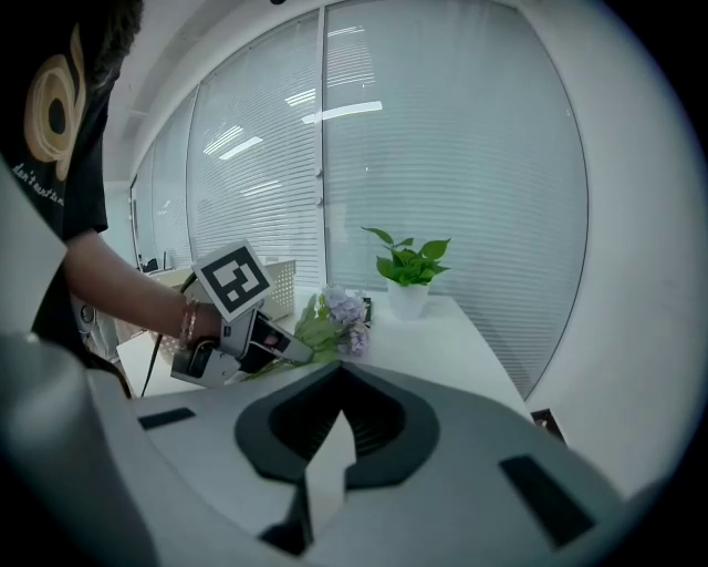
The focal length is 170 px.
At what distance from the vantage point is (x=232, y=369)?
151 millimetres

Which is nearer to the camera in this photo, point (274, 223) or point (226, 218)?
point (274, 223)

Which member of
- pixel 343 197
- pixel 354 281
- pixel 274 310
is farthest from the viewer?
pixel 354 281

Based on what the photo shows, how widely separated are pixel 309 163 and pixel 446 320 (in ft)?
2.259

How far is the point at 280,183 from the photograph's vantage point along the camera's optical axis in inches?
23.56

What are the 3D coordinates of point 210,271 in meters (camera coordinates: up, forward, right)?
(0.009, 0.131, -0.134)

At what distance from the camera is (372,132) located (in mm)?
458

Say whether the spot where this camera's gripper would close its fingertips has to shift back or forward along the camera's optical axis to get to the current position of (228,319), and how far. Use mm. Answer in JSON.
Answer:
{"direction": "forward", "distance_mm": 26}

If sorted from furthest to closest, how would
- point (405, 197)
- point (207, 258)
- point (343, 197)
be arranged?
point (343, 197)
point (405, 197)
point (207, 258)

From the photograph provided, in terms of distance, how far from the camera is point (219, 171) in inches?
26.45

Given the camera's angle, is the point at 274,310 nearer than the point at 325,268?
Yes

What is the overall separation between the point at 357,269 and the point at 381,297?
145 millimetres

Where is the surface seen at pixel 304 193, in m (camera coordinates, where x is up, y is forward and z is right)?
(0.338, 0.584, -0.179)

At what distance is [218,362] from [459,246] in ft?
2.092

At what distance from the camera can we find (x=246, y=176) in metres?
0.635

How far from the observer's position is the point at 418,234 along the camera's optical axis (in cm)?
51.7

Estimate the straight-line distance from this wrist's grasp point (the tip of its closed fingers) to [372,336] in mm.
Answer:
237

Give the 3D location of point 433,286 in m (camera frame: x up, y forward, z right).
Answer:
(-0.016, 0.545, 0.281)

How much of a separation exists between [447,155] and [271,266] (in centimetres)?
60.9

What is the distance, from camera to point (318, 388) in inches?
3.07

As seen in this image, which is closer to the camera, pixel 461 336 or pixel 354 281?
pixel 461 336

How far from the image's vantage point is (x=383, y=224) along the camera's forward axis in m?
0.542

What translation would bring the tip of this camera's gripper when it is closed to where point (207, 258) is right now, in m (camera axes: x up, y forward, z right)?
(0.075, 0.025, -0.132)

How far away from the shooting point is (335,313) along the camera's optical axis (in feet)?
0.810

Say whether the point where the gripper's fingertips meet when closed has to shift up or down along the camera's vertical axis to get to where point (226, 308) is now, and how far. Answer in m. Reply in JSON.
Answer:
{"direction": "up", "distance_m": 0.028}

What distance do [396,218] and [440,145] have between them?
0.290 metres

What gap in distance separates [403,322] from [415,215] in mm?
348
